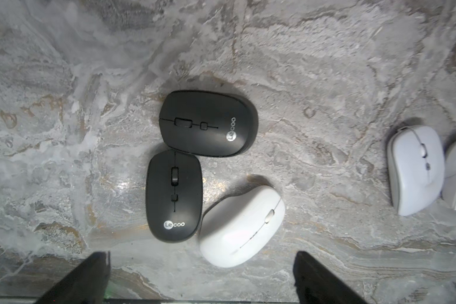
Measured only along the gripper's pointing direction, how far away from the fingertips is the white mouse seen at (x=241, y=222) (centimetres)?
9.2cm
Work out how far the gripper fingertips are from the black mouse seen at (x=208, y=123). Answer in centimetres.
11.3cm
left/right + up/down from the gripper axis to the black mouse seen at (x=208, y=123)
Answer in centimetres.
0.6cm right, 3.0cm up
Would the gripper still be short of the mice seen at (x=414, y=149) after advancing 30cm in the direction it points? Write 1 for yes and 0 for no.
0
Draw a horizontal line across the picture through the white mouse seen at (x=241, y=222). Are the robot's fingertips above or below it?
below
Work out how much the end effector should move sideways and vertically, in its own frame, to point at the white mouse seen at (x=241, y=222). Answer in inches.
1.6in right, 2.6in down
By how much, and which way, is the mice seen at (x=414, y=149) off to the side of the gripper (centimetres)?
23.8cm right
